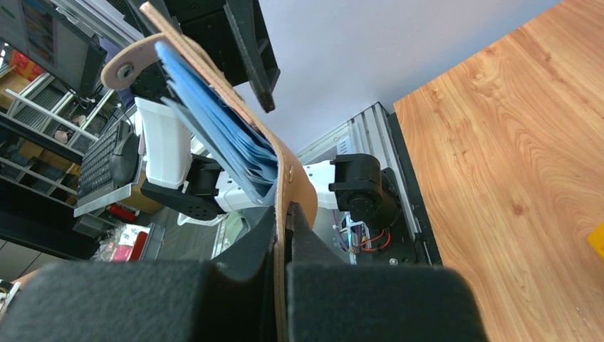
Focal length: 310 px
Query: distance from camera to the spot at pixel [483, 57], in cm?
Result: 58.2 centimeters
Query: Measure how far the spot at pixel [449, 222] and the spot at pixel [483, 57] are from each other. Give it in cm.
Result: 34.4 centimeters
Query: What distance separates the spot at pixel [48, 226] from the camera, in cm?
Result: 358.5 centimeters
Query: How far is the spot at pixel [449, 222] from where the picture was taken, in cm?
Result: 45.8 centimeters
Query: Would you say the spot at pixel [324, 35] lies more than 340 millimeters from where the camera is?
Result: yes
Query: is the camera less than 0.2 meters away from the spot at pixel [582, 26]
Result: no
